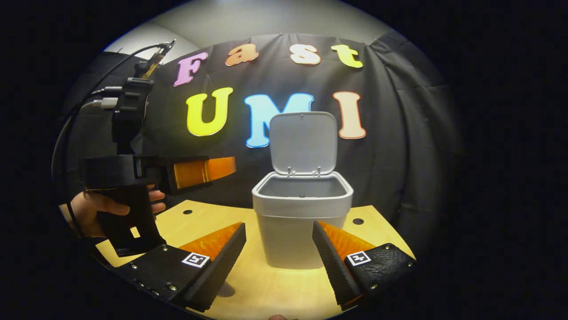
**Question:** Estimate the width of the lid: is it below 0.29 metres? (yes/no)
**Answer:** yes

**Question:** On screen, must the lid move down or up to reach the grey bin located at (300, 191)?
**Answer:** down

